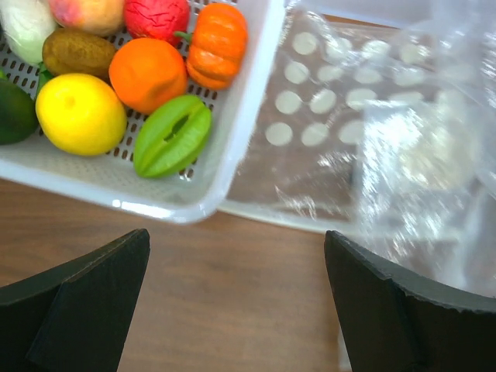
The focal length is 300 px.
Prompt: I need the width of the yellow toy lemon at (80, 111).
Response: Around 7.4 centimeters.

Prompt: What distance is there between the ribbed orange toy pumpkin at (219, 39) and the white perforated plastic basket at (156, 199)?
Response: Around 16.0 centimeters.

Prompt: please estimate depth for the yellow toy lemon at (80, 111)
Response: Around 27.5 centimeters.

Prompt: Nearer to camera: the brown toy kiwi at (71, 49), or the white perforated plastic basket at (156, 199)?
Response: The white perforated plastic basket.

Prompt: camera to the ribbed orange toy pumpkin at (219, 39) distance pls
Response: Around 28.1 centimeters.

